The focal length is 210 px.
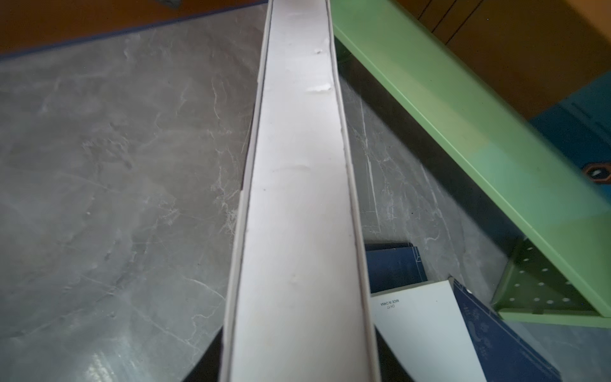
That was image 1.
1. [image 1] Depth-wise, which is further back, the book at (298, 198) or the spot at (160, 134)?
spot at (160, 134)
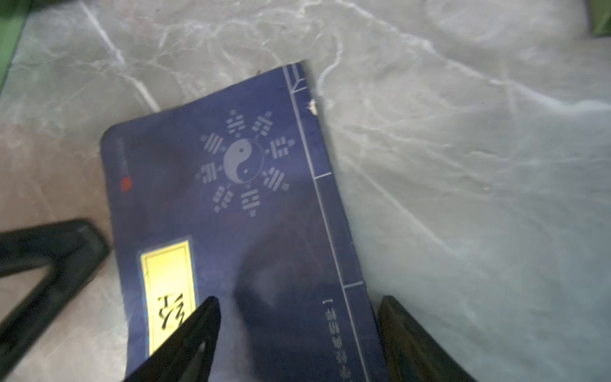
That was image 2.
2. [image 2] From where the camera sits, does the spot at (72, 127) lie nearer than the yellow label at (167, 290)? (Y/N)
N
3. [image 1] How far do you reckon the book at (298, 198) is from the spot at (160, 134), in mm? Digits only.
298
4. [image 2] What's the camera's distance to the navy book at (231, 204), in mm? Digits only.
118
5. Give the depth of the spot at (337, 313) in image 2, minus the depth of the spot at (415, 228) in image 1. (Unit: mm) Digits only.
-253
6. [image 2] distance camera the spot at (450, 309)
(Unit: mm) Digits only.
90
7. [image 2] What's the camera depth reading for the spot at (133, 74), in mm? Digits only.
178
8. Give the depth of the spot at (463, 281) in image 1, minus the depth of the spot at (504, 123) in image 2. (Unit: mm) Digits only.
235
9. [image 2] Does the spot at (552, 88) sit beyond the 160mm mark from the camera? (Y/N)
N
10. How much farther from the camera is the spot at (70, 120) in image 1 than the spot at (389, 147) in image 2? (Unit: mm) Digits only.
163
